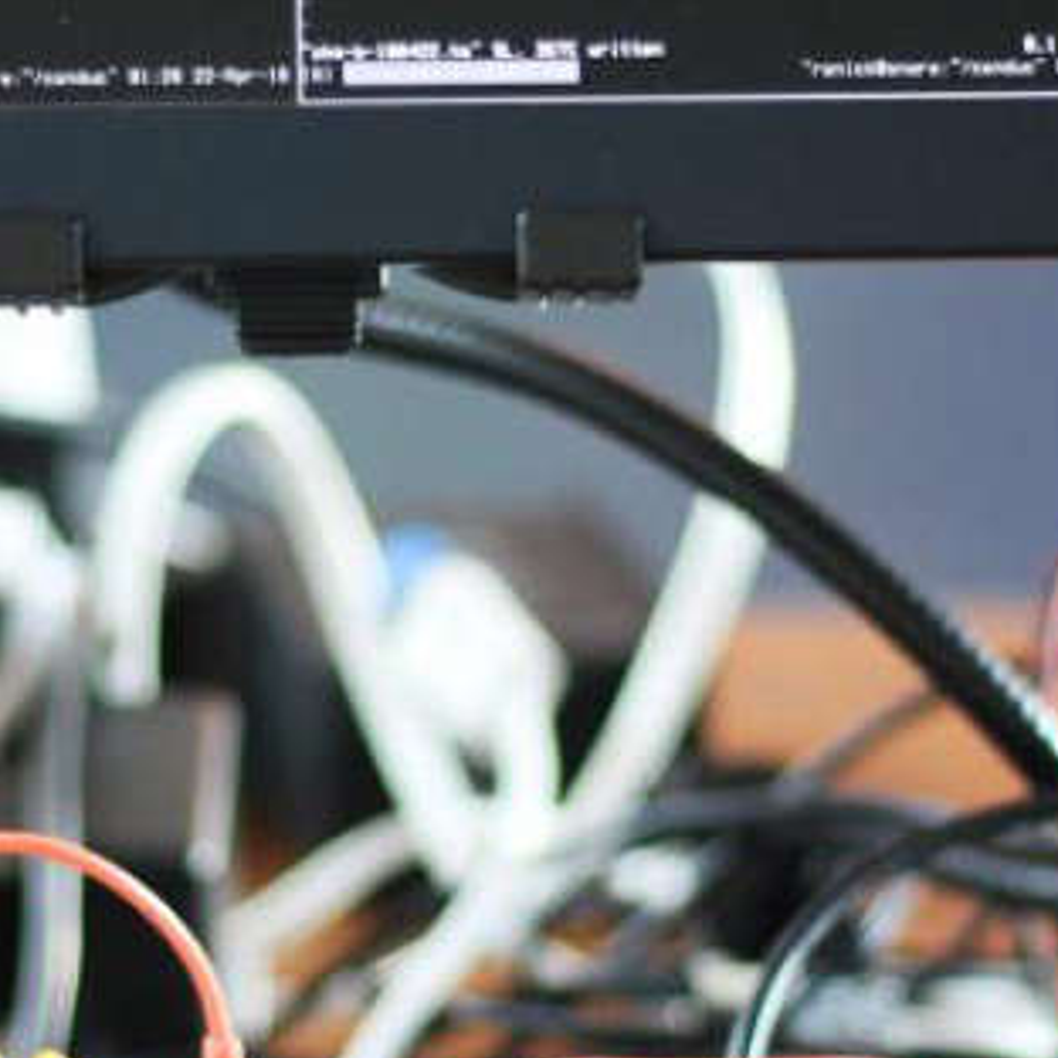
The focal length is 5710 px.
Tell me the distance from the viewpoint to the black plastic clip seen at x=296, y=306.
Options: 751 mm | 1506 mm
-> 751 mm
